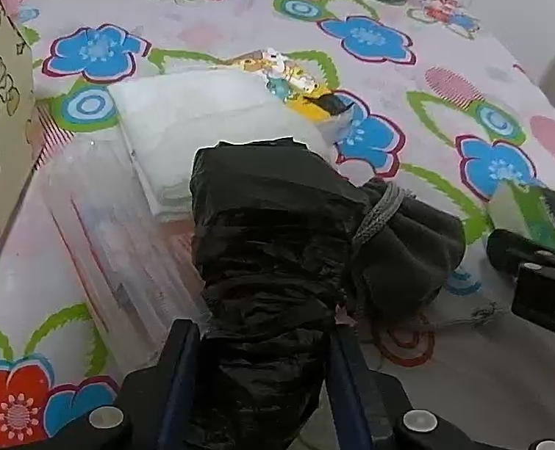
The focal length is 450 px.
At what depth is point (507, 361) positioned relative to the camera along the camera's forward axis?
0.543 feet

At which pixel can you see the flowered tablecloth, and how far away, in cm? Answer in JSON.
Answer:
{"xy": [474, 116], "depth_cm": 28.4}

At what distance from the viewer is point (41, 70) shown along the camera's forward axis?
0.791ft

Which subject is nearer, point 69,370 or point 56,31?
point 69,370

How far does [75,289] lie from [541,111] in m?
0.351

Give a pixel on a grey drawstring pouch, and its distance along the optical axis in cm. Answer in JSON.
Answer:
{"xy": [408, 252], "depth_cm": 15.4}

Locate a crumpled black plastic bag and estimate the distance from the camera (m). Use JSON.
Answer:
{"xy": [268, 233], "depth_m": 0.122}

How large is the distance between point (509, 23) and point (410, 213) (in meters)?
0.520

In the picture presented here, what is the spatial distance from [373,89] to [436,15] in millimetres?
201

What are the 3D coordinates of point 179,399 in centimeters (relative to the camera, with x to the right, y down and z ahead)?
(-2.0, 3.6, 8.7)

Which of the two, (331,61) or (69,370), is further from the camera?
(331,61)

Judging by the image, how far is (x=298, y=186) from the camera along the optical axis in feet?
0.419

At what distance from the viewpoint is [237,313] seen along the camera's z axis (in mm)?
113

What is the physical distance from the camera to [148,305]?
156mm

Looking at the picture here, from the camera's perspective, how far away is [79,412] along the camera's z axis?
12.8 centimetres

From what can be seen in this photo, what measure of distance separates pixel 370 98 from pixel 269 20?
0.113 m

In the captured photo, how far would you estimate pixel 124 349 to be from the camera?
5.72 inches

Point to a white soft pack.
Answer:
(209,116)

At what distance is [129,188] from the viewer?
7.52 inches

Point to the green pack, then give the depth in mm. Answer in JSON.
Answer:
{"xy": [548, 219], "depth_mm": 180}

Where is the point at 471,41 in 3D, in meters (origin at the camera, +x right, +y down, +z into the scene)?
(0.186, -0.173, 0.377)

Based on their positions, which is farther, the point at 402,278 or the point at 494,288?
the point at 494,288
